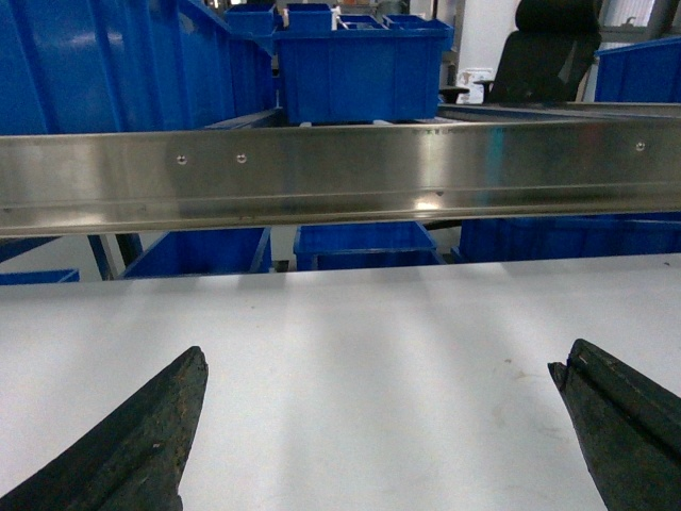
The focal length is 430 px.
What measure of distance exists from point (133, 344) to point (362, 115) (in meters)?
0.645

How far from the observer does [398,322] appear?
1.465 ft

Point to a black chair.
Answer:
[548, 48]

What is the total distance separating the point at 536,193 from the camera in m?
0.468

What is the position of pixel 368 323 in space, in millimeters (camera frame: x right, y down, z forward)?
(19, 57, 445)

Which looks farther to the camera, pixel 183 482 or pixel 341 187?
pixel 341 187

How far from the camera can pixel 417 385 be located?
37.0 centimetres

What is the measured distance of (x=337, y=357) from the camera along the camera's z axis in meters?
0.402

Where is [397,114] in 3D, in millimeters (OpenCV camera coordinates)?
(97, -317, 889)

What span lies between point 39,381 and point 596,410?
0.444m

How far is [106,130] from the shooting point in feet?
1.356

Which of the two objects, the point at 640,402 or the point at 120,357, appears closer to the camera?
the point at 640,402

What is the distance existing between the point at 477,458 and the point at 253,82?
811 mm

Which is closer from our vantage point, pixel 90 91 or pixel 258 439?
pixel 258 439

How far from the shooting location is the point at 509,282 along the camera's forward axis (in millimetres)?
508

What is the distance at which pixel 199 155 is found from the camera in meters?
0.416

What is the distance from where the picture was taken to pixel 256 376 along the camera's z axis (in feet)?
1.252

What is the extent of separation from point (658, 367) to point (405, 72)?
0.687 m
